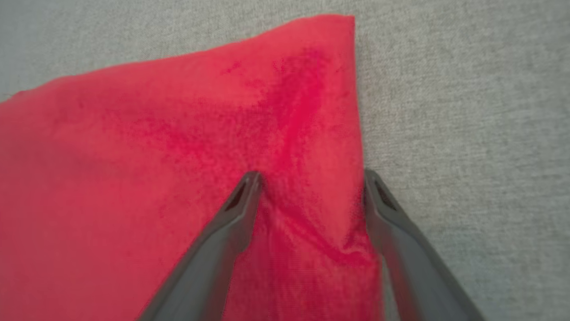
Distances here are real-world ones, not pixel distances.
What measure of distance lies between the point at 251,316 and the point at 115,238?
7.8 cm

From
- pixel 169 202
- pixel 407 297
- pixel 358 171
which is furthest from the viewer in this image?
pixel 169 202

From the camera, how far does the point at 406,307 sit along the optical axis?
0.206 feet

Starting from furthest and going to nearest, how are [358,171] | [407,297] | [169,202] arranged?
[169,202]
[358,171]
[407,297]

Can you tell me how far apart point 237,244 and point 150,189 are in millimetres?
66

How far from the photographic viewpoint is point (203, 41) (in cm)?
13.6

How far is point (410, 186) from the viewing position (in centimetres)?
8.9

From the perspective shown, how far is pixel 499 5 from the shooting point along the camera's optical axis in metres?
0.090

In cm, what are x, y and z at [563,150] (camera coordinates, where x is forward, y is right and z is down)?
(7.5, 9.3, -0.3)

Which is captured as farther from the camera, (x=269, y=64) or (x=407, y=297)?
(x=269, y=64)

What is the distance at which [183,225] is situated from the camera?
11.6 centimetres

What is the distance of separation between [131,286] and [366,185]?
0.116 metres

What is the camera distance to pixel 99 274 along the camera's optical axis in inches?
4.87

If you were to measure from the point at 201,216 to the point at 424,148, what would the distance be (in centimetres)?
9.6

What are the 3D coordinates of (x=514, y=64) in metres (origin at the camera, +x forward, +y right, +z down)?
(0.084, 0.085, -0.035)

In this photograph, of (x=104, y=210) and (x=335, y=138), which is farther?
(x=104, y=210)

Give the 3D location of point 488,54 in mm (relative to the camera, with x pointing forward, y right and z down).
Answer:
(88, 77, -40)

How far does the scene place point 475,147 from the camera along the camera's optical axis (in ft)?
0.276

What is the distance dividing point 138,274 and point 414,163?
130 millimetres

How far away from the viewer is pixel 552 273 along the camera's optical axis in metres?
0.071

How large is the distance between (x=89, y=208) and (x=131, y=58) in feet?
0.293

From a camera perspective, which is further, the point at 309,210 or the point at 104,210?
the point at 104,210

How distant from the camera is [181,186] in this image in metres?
0.119
